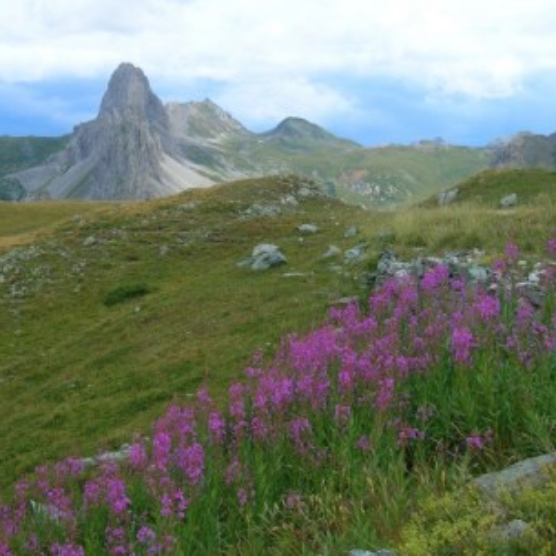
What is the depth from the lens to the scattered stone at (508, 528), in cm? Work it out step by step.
Edge pixels: (493, 537), (528, 523)
Physical span parallel to the image plane ≈ 30.7 cm
Apparent span = √((528 − 493)² + (537 − 523)²) = 38 px
Focal length ≈ 720 px
Distance from the camera = focal length × physical span ÷ apparent span = 720 × 30.7 ÷ 38 = 581.7 cm
